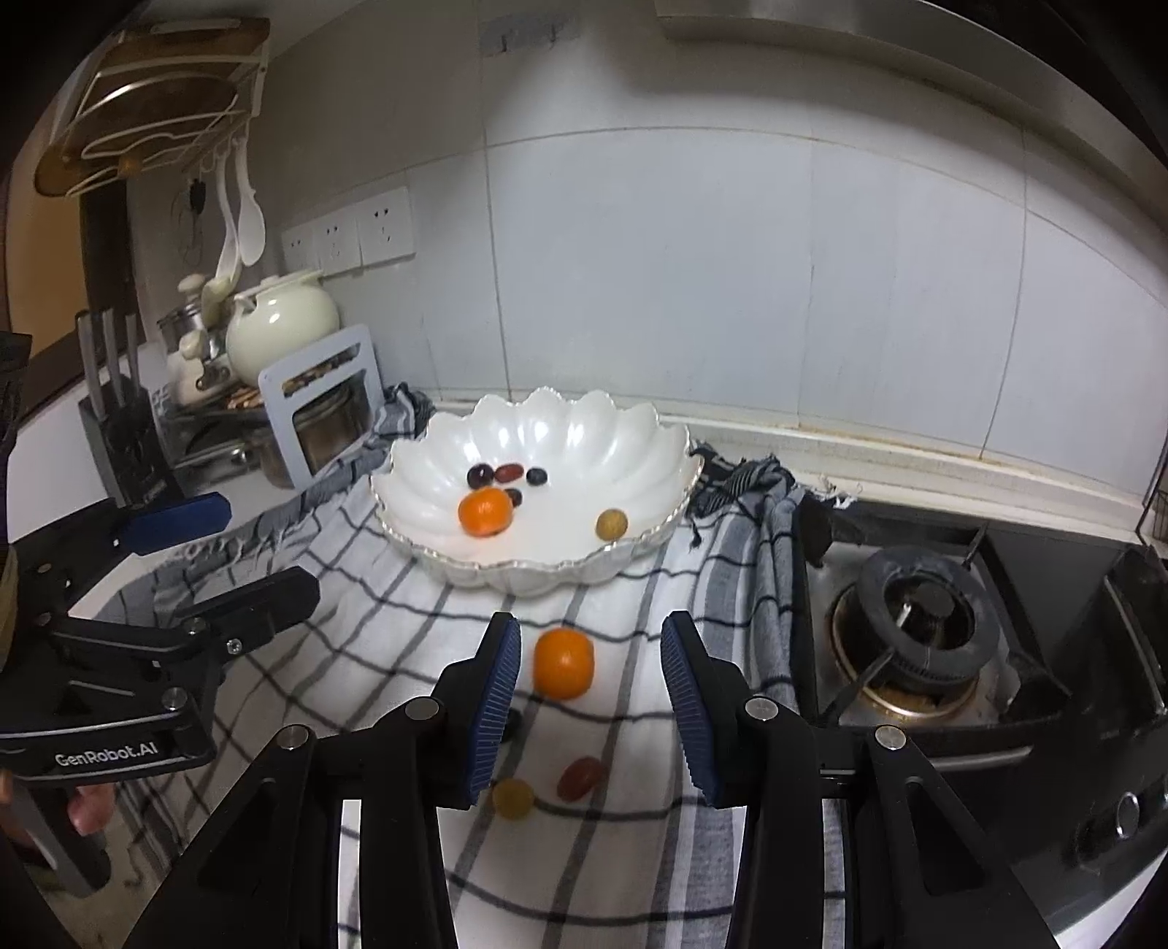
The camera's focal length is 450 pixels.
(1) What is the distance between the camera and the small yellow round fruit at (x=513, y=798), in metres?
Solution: 0.194 metres
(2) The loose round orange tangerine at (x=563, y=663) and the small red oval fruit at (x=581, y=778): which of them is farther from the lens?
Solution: the loose round orange tangerine
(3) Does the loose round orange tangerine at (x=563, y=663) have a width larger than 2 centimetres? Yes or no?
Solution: yes
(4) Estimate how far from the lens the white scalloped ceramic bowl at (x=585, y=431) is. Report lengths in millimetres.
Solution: 484 millimetres
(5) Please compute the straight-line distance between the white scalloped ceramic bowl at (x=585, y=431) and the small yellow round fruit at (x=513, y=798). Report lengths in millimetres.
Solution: 371 millimetres
